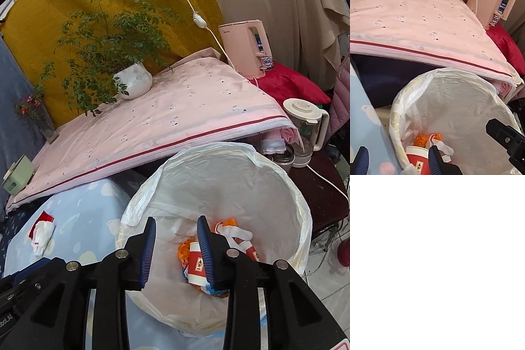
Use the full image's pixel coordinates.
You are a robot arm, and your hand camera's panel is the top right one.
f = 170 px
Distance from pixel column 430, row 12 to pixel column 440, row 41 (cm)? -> Roughly 17.5 centimeters in a straight line.
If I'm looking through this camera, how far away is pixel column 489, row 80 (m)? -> 0.437 meters or so.
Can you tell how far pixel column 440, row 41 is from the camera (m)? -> It's 0.382 meters away.
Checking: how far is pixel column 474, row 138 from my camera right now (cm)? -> Estimated at 40.5 centimeters.
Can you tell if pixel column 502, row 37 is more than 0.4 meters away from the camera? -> yes
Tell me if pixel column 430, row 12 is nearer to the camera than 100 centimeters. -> yes
